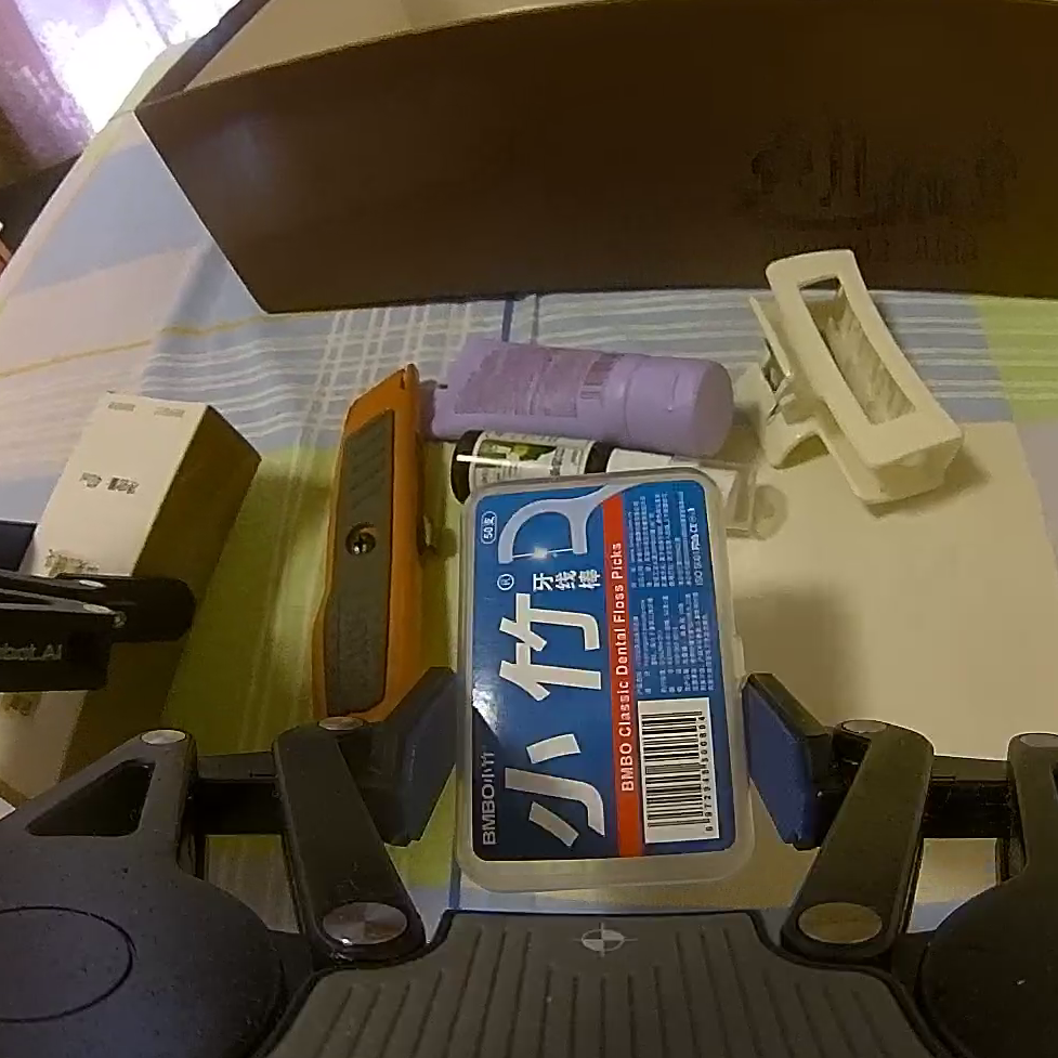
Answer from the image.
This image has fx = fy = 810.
Question: The arm nudges the orange utility knife at (371, 548) directly toward the purple tube at (591, 395). In which image direction does the orange utility knife at (371, 548) move, left or right?
Options: right | left
Answer: right

Question: If the blue label at (603, 668) were perfectly sharp in this shot, would any blur on the purple tube at (591, 395) come from it being behind the focus or in front of the focus?
Options: behind the focus | in front of the focus
Answer: behind the focus

Question: Which word wrongly describes where the blue label at (603, 668) is relative to the orange utility knife at (371, 548), left or right?
Options: left | right
Answer: left

Question: Sweeping a ruler's edge top-to-bottom across the picture, which object does it meet first, the blue label at (603, 668) or the purple tube at (591, 395)?
Options: the purple tube | the blue label
Answer: the purple tube

Question: If this photo were turned upside down, which would then appear higher in it: the blue label at (603, 668) or the purple tube at (591, 395)?
Options: the purple tube | the blue label
Answer: the blue label

Question: Suppose you list the objects from nearest to farthest relative to the camera. Is the orange utility knife at (371, 548) listed earlier than the blue label at (603, 668)?
Options: no | yes
Answer: no

